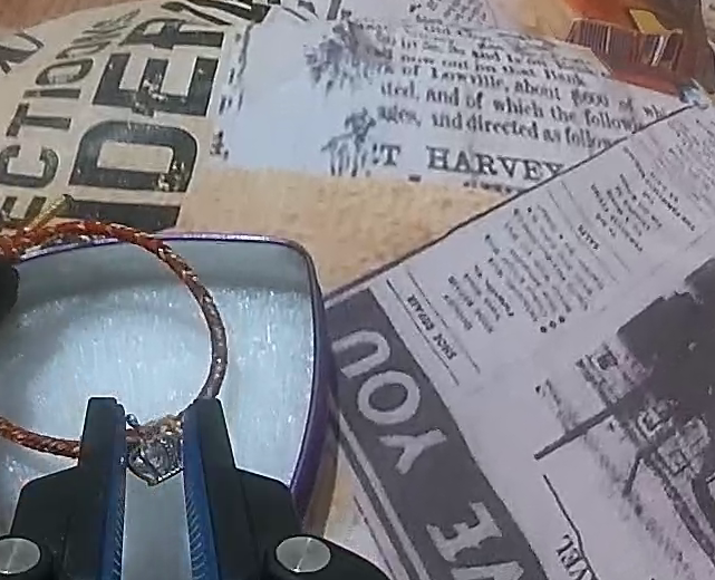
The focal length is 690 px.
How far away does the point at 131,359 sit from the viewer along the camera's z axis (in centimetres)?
14.9

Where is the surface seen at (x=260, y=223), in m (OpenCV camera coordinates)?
(-0.029, -0.020, 0.205)

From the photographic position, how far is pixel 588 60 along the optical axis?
270mm

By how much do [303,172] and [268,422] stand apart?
10.1cm

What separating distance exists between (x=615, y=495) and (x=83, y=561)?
12.9 centimetres

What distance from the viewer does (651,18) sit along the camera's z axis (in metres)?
0.460

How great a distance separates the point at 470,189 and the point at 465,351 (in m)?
0.058

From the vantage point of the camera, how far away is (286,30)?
0.248 meters

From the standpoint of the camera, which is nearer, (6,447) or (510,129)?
(6,447)

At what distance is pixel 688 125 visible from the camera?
9.79 inches

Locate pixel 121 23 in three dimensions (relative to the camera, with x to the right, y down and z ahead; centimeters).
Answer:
(-9.6, -11.5, 26.6)

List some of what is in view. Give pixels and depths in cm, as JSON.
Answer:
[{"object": "charm", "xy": [151, 460], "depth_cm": 13.5}]

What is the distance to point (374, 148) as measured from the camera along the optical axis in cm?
22.3

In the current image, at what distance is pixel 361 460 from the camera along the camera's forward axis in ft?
0.532

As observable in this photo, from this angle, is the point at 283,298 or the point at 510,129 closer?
the point at 283,298

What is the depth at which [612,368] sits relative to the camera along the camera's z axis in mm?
182

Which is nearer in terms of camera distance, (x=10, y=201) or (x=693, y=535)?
(x=693, y=535)

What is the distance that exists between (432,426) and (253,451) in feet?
0.170
